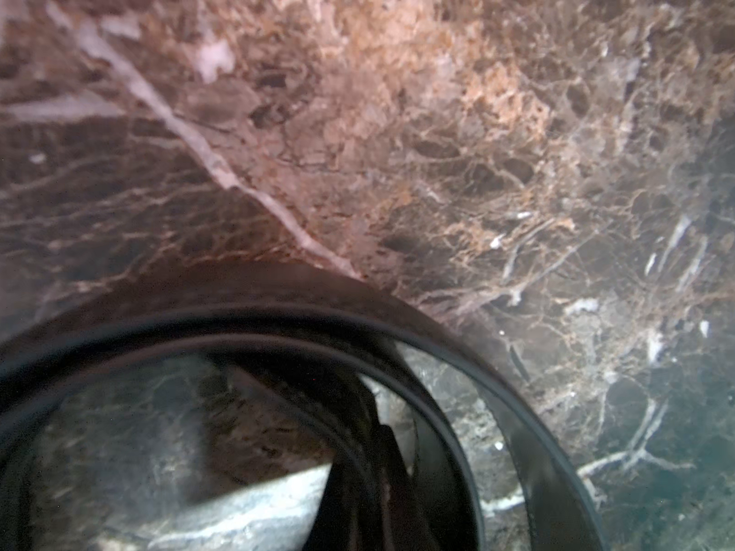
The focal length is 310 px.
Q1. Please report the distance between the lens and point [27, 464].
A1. roughly 74 mm

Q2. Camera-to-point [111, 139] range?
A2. roughly 68 mm

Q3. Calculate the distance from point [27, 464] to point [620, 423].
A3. roughly 198 mm

